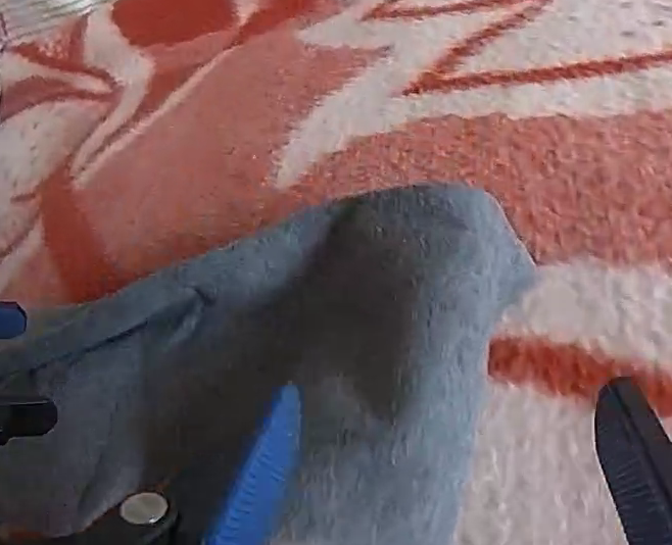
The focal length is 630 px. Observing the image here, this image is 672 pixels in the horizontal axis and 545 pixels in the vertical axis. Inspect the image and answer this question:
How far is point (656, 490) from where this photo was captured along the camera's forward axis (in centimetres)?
8.2

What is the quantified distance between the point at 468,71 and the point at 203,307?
0.19 metres

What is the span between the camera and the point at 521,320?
0.731 feet

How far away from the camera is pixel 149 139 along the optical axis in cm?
43.1

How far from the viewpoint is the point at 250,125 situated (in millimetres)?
379

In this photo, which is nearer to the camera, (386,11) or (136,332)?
(136,332)

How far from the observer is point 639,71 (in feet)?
0.89

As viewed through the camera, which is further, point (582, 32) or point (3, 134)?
point (3, 134)

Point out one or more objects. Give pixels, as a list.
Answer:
- pants (350,329)

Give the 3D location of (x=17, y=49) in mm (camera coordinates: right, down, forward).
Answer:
(-336, -216, 560)

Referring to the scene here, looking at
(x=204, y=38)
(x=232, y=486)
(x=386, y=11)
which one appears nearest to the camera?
(x=232, y=486)

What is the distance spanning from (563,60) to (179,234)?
0.23m

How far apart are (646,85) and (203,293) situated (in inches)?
8.82

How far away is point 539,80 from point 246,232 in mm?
168

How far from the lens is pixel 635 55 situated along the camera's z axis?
0.918ft

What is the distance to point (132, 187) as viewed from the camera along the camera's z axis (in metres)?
0.40

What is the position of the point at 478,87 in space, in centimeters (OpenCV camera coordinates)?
(7.3, -9.7, 31.2)

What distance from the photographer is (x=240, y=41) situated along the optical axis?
485 mm
